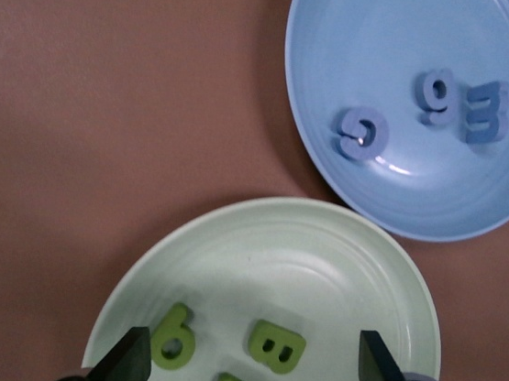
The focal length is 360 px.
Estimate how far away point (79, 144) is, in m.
0.180
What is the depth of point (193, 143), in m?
0.194
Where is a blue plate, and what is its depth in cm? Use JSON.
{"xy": [359, 44], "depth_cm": 21.1}
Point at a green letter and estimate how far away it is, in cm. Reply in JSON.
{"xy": [276, 346], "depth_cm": 20.1}
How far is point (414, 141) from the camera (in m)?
0.225
